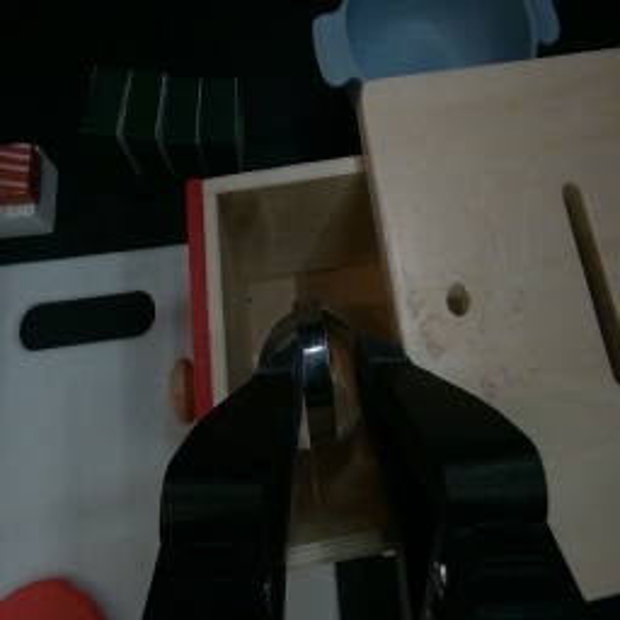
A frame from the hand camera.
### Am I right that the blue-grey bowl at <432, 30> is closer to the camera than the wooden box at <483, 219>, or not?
No

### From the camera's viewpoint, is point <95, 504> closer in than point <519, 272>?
No

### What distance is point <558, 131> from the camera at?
147 mm

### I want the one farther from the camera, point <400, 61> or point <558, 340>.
Point <400, 61>

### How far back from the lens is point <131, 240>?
250 mm

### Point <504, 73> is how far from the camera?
152 mm

